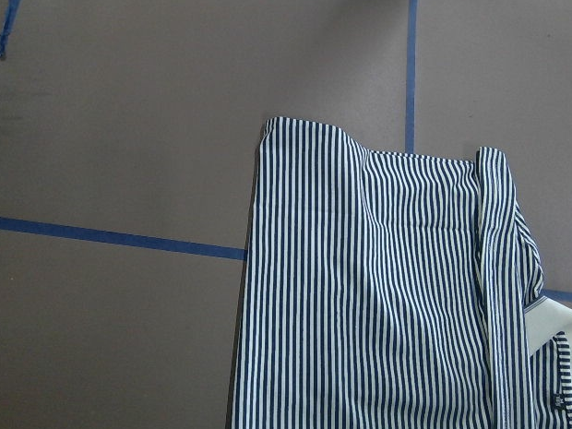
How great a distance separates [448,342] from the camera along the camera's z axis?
0.400m

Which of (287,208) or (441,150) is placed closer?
(287,208)

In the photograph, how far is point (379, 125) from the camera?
0.448m

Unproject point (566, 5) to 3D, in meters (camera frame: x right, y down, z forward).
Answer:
(0.362, -0.271, 0.548)

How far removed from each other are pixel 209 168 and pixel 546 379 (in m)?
0.381

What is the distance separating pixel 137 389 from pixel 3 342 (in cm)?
10.8

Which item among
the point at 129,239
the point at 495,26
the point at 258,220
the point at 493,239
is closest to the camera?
the point at 129,239

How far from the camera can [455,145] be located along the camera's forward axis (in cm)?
46.2

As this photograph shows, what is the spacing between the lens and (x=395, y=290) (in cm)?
40.0

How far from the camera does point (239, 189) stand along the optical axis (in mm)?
399

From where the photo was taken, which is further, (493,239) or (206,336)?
(493,239)

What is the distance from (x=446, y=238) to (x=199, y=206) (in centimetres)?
24.4

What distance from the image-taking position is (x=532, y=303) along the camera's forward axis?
42.0 cm

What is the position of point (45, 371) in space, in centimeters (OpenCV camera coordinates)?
(-18.5, 12.1, 33.0)

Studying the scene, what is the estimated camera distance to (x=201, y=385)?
0.351 meters

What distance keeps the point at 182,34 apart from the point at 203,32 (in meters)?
0.021

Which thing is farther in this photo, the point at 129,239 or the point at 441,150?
the point at 441,150

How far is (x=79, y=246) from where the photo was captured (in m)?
0.357

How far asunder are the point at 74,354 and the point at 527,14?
61.9cm

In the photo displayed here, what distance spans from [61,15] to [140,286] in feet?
0.873

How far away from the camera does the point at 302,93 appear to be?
17.24 inches

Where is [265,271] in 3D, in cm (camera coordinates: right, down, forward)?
(-1.9, 5.1, 38.4)

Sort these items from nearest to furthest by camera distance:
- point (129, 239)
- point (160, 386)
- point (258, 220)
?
point (160, 386) → point (129, 239) → point (258, 220)
